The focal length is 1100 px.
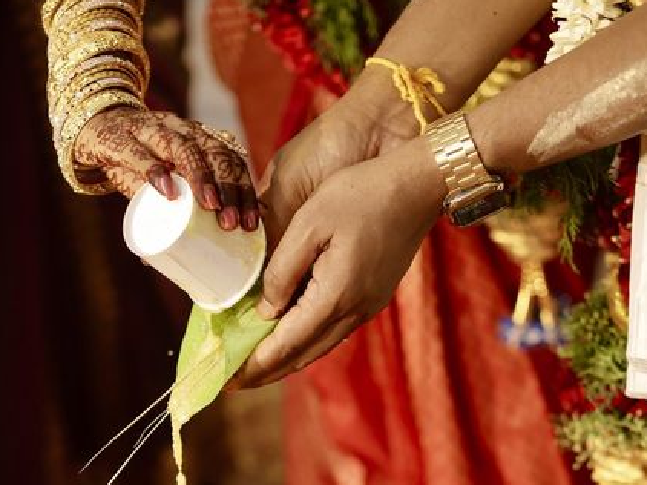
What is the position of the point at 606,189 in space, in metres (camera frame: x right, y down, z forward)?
(0.24, -0.04, 0.93)

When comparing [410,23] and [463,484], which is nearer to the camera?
[410,23]

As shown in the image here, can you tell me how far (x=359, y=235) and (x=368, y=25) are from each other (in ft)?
1.10

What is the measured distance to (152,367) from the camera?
1605mm

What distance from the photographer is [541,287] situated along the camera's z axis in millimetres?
1062

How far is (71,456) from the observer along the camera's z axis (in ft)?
5.12

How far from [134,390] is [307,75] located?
72 centimetres

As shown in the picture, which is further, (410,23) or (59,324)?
(59,324)

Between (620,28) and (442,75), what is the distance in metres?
0.16

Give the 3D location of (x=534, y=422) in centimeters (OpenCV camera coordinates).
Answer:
(22, 19, 117)

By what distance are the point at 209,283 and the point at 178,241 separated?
58 millimetres

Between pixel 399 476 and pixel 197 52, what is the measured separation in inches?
98.2

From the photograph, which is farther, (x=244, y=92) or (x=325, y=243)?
(x=244, y=92)

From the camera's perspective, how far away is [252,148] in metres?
1.34

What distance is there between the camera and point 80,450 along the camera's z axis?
5.21 feet

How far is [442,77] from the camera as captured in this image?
835mm

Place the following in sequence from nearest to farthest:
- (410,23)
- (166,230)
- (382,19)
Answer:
(166,230), (410,23), (382,19)

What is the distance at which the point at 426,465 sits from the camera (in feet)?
4.00

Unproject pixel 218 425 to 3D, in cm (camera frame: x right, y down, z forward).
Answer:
(-17, 29, 177)

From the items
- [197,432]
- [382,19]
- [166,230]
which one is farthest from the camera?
[197,432]

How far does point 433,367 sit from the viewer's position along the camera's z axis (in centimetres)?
118

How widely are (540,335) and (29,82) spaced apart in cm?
77

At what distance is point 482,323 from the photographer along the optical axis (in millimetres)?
1180
